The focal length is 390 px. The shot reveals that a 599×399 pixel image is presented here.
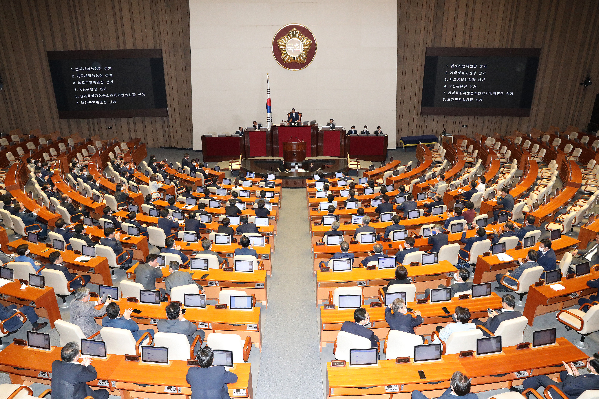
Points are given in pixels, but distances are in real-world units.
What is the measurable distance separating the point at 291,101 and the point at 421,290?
46.3 ft

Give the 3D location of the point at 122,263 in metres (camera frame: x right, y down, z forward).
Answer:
(-4.03, 1.46, 8.94)

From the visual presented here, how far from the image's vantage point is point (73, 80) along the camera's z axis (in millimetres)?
19609

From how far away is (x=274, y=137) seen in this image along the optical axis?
18.1 meters

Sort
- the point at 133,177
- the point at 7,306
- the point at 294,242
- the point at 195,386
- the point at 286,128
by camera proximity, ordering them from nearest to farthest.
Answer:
the point at 195,386
the point at 7,306
the point at 294,242
the point at 133,177
the point at 286,128

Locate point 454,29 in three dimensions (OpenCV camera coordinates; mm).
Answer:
(7631, -8383, 19281)

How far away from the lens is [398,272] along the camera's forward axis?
659 cm

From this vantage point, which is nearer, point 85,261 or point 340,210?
point 85,261

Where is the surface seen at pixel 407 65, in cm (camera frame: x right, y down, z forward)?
(541, -675, 1972)

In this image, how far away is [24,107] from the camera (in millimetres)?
20266

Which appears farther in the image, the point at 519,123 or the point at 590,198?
the point at 519,123

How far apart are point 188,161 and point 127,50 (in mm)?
7796

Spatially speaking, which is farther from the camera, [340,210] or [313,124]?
[313,124]

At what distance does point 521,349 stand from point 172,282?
18.1 feet

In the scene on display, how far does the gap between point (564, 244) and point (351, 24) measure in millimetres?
14472

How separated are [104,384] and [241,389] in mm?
1771

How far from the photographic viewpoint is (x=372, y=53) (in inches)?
760

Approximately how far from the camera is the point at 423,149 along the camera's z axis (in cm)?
1822

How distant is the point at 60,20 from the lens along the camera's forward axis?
19094 millimetres

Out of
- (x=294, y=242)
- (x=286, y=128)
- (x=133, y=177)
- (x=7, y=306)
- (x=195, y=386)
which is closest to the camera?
(x=195, y=386)

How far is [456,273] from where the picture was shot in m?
6.98

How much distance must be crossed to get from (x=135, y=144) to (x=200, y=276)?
1441cm

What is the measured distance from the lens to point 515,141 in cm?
1848
